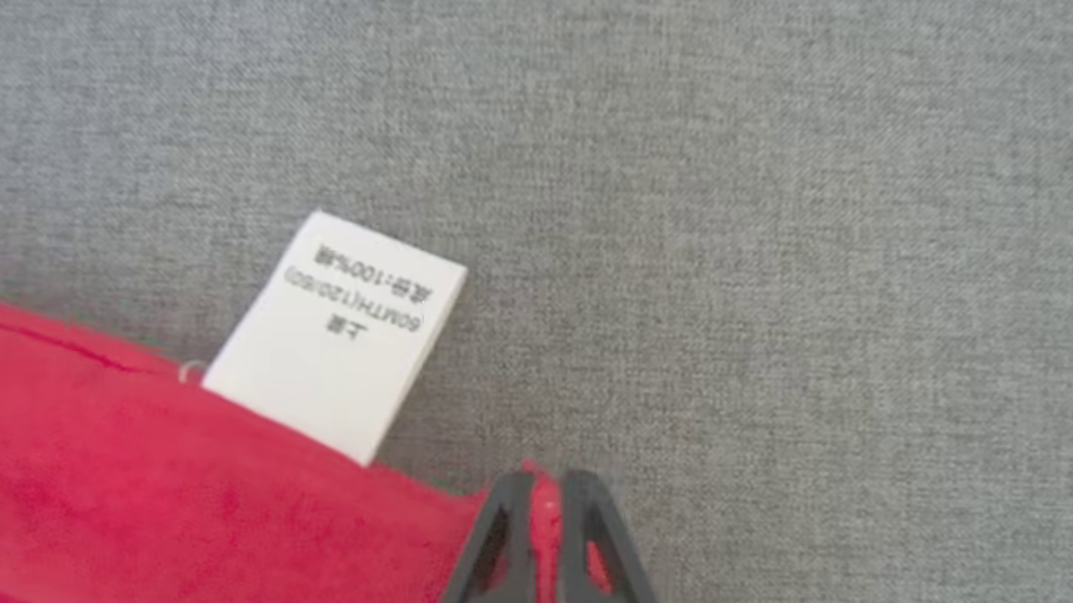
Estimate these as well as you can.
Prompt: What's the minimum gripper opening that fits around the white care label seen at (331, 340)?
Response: approx. 2.6 cm

